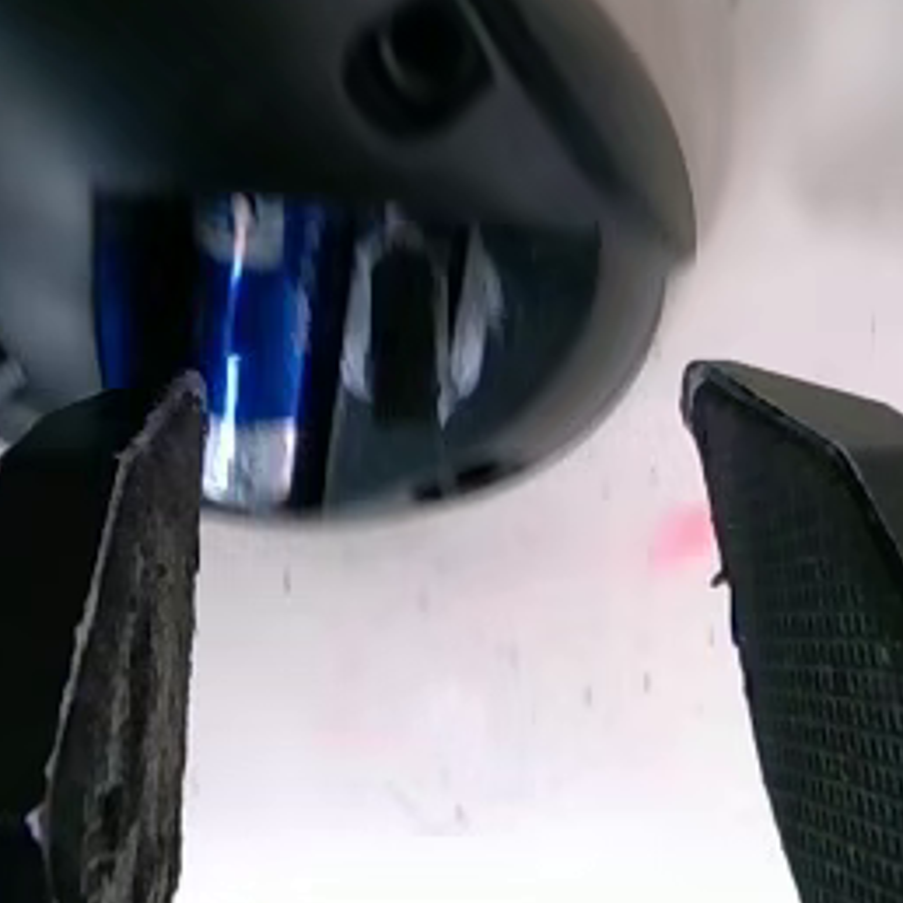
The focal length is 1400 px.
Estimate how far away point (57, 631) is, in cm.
6.8
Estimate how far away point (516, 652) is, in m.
0.156
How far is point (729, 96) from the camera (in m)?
0.122
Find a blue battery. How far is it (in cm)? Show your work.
Position in the image: (267, 253)
Edge pixels: (197, 353), (337, 353)
Size in the image = 337 - 197 = 140 px
True size ≈ 1.2 cm
Depth = focal length * true size / size in the image = 1400 * 1.2 / 140 = 12.0 cm
